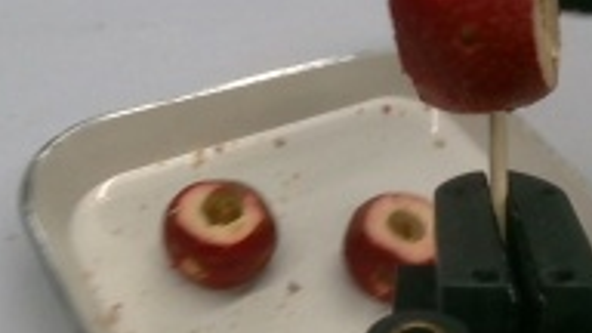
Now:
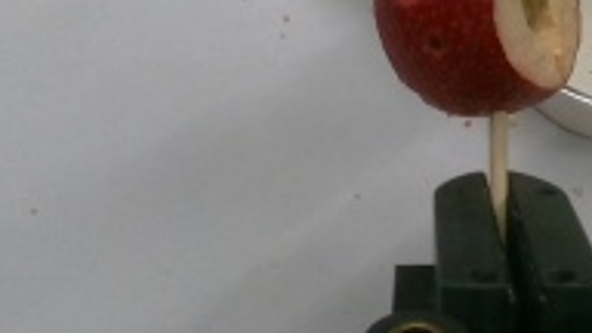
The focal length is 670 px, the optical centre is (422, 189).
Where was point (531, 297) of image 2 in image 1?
on the gripper
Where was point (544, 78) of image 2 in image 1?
moved
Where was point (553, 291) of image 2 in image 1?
on the gripper
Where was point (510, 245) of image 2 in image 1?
on the gripper
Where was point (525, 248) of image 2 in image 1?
on the gripper
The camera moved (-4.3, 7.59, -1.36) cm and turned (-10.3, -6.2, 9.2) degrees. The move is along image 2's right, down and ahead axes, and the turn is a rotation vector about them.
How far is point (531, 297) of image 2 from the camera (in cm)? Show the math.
Match in image 1: it moves with the camera, so can't triangulate
Depth ≈ 7.6 cm
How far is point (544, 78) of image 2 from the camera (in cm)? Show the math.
Match in image 1: it moved, so can't triangulate
Depth ≈ 7.8 cm
